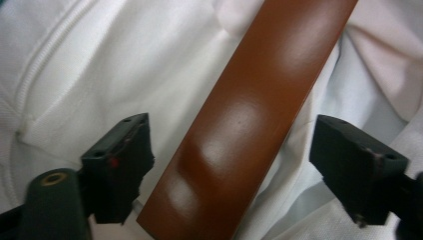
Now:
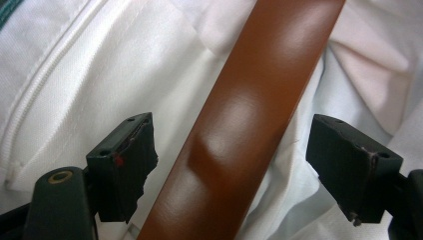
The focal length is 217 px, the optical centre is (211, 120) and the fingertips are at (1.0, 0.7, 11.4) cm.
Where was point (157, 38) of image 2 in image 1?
[176, 10]
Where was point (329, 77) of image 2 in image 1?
[345, 62]
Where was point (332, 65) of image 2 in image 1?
[348, 50]
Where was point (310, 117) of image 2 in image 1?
[324, 102]
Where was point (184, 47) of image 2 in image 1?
[201, 23]
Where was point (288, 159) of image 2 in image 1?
[302, 139]
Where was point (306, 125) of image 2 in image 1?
[320, 109]
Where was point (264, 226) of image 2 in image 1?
[273, 209]
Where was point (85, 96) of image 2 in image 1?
[102, 57]
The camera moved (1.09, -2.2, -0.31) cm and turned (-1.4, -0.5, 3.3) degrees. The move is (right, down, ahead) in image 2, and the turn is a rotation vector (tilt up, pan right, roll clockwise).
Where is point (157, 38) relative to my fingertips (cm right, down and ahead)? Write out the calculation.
In image 1: (176, 10)
Lens distortion: small
Without the rotation = (176, 10) rotated by (1.4, 0.5, -3.3) degrees = (171, 6)
Parallax in y = 6 − 38 = -32 px
Pixels from centre = 6 − 120 = -114 px
Depth = (focal length × move down − pixels from centre × move ahead) ÷ parallax = (217 × (-2.2) − (-114) × (-0.31)) ÷ (-32) = (-477.4 − 35.34) ÷ (-32) = -512.74 ÷ (-32) = 16.0 cm
Right of the camera = (x − centre x) × depth ÷ focal length = (157 − 211) × 16.0 ÷ 217 = -4.0 cm
Down from the camera = (y − centre y) × depth ÷ focal length = (38 − 120) × 16.0 ÷ 217 = -6.0 cm
Offset = (right, down, depth) − fingertips = (-4.0, -6.0, 16.0) − (1.0, 0.7, 11.4) = (-5.0, -6.7, 4.6) cm
Would closing now pinch that exact spot? no
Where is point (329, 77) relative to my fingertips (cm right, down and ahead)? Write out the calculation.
In image 1: (345, 62)
Lens distortion: small
Without the rotation = (345, 62) rotated by (1.4, 0.5, -3.3) degrees = (345, 48)
Parallax in y = 48 − 77 = -29 px
Pixels from centre = 48 − 120 = -72 px
Depth = (focal length × move down − pixels from centre × move ahead) ÷ parallax = (217 × (-2.2) − (-72) × (-0.31)) ÷ (-29) = (-477.4 − 22.32) ÷ (-29) = -499.72 ÷ (-29) = 17.2 cm
Right of the camera = (x − centre x) × depth ÷ focal length = (329 − 211) × 17.2 ÷ 217 = 9.4 cm
Down from the camera = (y − centre y) × depth ÷ focal length = (77 − 120) × 17.2 ÷ 217 = -3.4 cm
Offset = (right, down, depth) − fingertips = (9.4, -3.4, 17.2) − (1.0, 0.7, 11.4) = (8.4, -4.1, 5.8) cm
Would closing now pinch that exact spot? no
